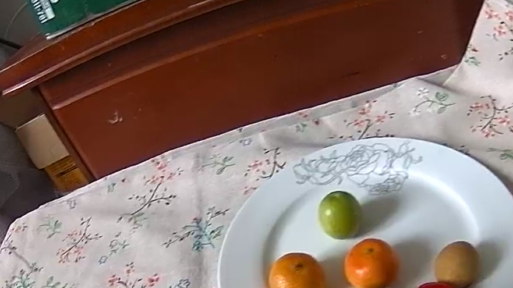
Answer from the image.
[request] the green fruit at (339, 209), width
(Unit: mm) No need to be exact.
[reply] The green fruit at (339, 209) is roughly 28 millimeters across.
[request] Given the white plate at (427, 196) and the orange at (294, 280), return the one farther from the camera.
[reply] Of the white plate at (427, 196) and the orange at (294, 280), the more remote from the camera is the white plate.
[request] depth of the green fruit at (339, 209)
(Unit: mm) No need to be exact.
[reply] Measured from the camera, the green fruit at (339, 209) is 282 millimeters away.
